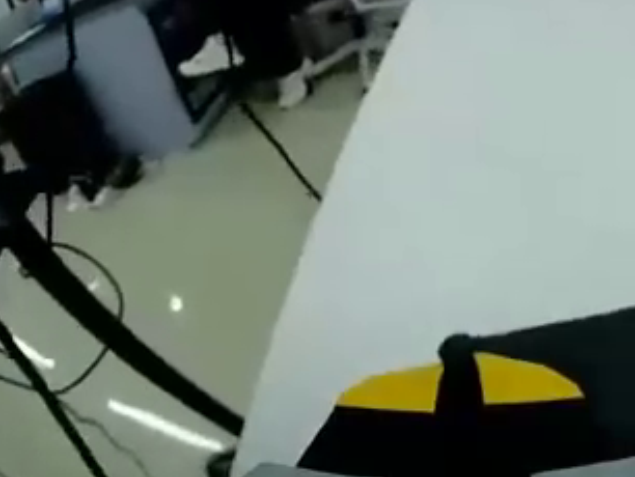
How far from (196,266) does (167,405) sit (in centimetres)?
49.4

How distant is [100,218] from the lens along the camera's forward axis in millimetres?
1852

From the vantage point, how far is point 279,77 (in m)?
1.891

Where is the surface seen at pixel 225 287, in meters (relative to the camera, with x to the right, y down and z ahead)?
(-0.295, 0.157, 1.370)

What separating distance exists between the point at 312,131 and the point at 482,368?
5.800 feet

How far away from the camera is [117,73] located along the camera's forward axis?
64.46 inches

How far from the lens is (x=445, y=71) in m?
0.353

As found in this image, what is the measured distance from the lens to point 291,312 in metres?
0.235

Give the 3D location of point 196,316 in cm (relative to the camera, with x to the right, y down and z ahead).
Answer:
(-38.6, 24.6, 133.1)

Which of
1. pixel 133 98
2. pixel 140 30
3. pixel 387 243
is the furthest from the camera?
pixel 133 98

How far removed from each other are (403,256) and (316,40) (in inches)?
69.29

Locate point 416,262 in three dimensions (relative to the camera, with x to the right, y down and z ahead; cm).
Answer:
(5.1, 1.3, 23.0)

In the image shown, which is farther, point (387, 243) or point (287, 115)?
point (287, 115)

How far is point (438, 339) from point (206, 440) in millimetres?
1040

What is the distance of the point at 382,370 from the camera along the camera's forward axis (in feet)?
0.642

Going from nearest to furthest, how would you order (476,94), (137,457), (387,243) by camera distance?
(387,243) → (476,94) → (137,457)

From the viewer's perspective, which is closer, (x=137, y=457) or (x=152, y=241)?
(x=137, y=457)

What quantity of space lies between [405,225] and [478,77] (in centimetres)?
17.2

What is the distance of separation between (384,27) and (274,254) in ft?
3.794

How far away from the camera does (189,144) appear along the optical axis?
6.122 feet

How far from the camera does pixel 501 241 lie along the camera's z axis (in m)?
0.220

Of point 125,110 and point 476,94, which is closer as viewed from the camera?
point 476,94

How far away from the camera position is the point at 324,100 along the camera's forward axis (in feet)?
6.446
